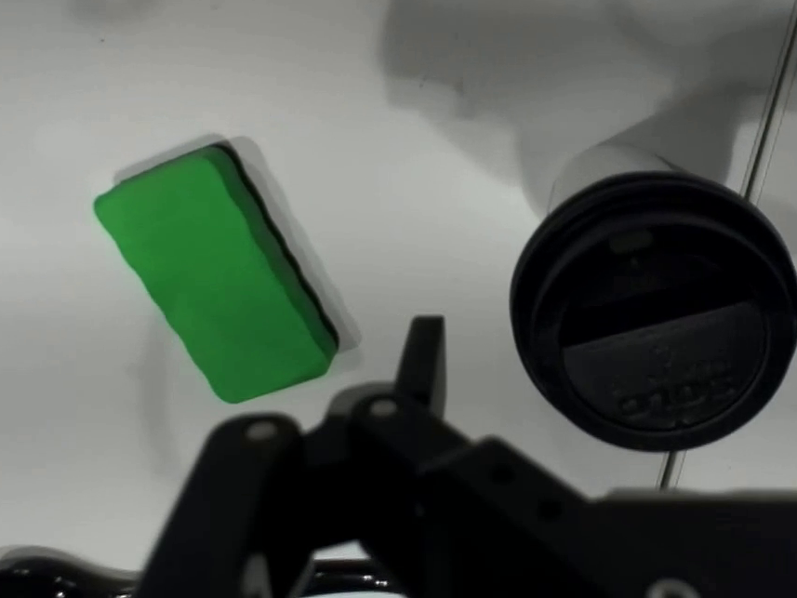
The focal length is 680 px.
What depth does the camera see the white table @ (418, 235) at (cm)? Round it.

Looks like 29cm.

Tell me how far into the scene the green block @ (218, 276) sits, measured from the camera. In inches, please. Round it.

I'd estimate 11in.

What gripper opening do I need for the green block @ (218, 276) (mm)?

Looks like 57mm.

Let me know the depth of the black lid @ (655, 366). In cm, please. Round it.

Close to 18cm.

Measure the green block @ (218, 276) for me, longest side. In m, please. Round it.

Probably 0.10m.

